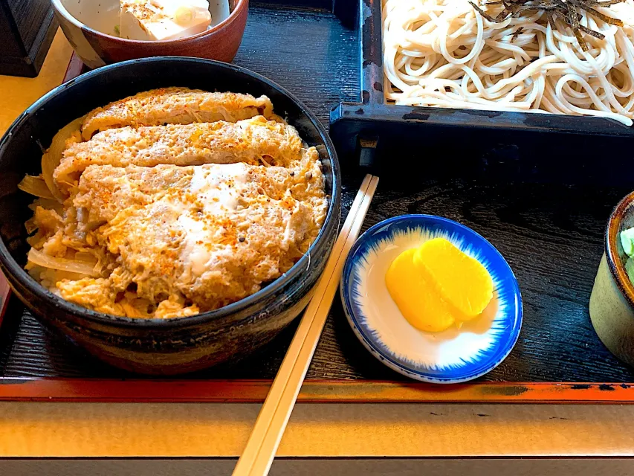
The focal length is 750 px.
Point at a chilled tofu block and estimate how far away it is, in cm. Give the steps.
Pixel: (163, 13)
Edges: (119, 18), (207, 8)
Size in pixels = sqrt((207 - 119)**2 + (18 - 8)**2) = 89 px
Real size ~ 4.3 cm
Distance = focal length * real size / size in pixels = 750 * 4.3 / 89 = 36.2 cm
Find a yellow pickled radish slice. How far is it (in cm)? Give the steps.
Pixel: (455, 278)
Edges: (424, 243), (483, 309)
Size in pixels = sqrt((483 - 424)**2 + (309 - 243)**2) = 89 px
Real size ~ 3.9 cm
Distance = focal length * real size / size in pixels = 750 * 3.9 / 89 = 32.9 cm
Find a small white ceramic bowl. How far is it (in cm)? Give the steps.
Pixel: (405, 337)
Edges: (350, 253), (506, 355)
Size in pixels = sqrt((506 - 350)**2 + (355 - 253)**2) = 186 px
Real size ~ 8.1 cm
Distance = focal length * real size / size in pixels = 750 * 8.1 / 186 = 32.7 cm
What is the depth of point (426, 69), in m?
0.410
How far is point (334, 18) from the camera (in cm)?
45.0
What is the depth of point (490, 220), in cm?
37.8
